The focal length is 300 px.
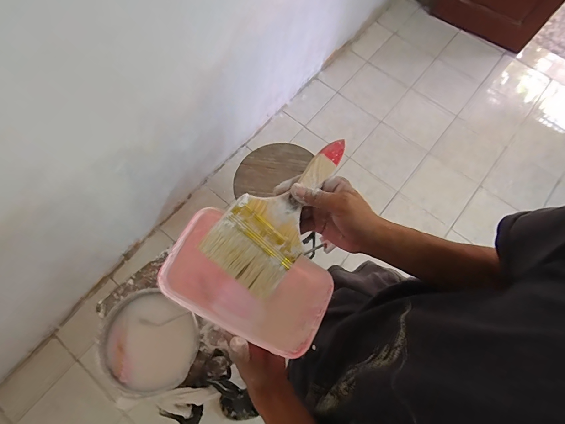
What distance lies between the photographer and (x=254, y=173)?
103.9cm

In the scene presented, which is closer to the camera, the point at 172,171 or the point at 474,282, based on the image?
the point at 474,282

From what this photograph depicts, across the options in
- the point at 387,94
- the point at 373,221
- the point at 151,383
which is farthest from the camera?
the point at 387,94

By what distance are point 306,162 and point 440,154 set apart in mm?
872

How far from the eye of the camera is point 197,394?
591 millimetres

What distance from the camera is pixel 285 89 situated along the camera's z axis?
5.135ft

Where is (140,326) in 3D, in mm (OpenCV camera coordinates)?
(-279, 226, 597)

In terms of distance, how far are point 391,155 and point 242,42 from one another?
0.908 m

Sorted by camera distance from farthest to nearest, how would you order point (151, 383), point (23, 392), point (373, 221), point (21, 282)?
point (23, 392) > point (21, 282) > point (151, 383) > point (373, 221)

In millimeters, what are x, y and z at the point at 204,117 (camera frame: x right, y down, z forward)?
(-329, -396, 1277)

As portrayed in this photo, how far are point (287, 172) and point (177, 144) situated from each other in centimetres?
47.3

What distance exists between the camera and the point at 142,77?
100.7 centimetres

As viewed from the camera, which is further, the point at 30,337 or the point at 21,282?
the point at 30,337

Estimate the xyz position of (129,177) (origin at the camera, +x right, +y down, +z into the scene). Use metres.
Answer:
(-0.543, -0.122, 1.078)

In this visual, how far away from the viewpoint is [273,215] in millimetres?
333

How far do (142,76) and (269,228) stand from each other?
934mm

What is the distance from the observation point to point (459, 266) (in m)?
0.347

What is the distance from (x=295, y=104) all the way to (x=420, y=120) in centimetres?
67.1

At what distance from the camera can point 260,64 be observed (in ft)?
4.532

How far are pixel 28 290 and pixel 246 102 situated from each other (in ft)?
3.755

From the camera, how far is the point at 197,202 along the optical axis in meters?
1.444

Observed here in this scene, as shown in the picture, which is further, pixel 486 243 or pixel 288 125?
pixel 288 125

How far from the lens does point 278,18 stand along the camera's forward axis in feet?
4.174
